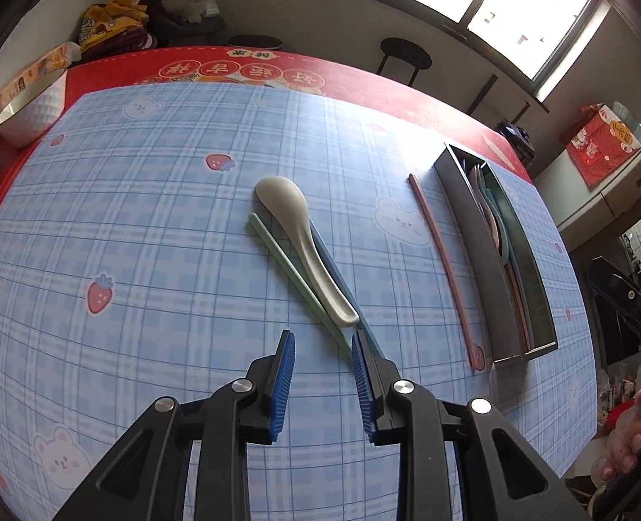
distance from the metal utensil tray at (493, 259) to the blue chopstick at (336, 276) is roughly 0.163m
The surface at (481, 352) and the pink chopstick at (446, 264) sit about 0.094m from each other.
The distance from the camera to the surface at (481, 352) is 0.205m.
The depth gap between the white spoon at (298, 238) and the farther pink chopstick at (446, 264) is 0.040m.
Of the red cloth at (366, 81) and the green chopstick at (281, 259), the more remote from the camera is the red cloth.
